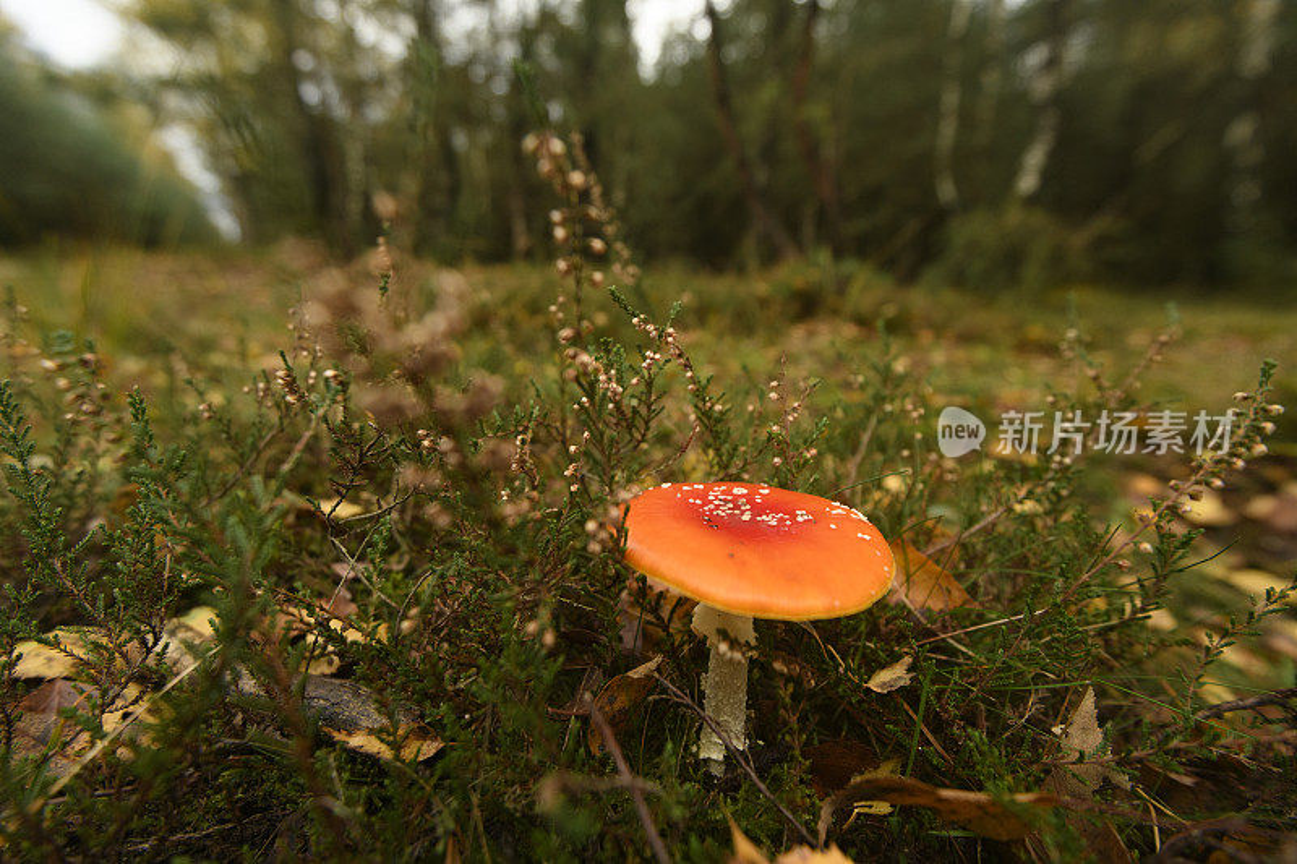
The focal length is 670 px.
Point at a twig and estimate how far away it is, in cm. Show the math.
Location: (736, 756)
Edge pixels: (657, 673), (817, 845)
Span in pixels = sqrt((817 - 657)^2 + (845 - 673)^2) = 235 px
Actual span ≈ 9.5 cm
Depth = focal length * actual span / span in pixels = 670 * 9.5 / 235 = 27.1 cm
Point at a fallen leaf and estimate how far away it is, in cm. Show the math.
Location: (942, 804)
Edge pixels: (826, 801), (1056, 803)
Span in pixels = sqrt((1056 - 826)^2 + (803 - 801)^2) = 230 px
Actual span ≈ 8.3 cm
Depth = focal length * actual span / span in pixels = 670 * 8.3 / 230 = 24.2 cm
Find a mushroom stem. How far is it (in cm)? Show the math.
Location: (723, 680)
Edge pixels: (722, 772), (725, 611)
Span in pixels = sqrt((725 - 722)^2 + (772 - 611)^2) = 161 px
Actual span ≈ 7.0 cm
Depth = focal length * actual span / span in pixels = 670 * 7.0 / 161 = 29.1 cm
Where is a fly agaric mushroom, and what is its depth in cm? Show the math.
Location: (753, 571)
Edge pixels: (649, 577), (882, 538)
Span in pixels = sqrt((882 - 649)^2 + (577 - 538)^2) = 236 px
Actual span ≈ 9.2 cm
Depth = focal length * actual span / span in pixels = 670 * 9.2 / 236 = 26.1 cm
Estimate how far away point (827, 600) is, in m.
0.24
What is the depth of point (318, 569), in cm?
35.0
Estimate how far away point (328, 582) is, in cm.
34.7
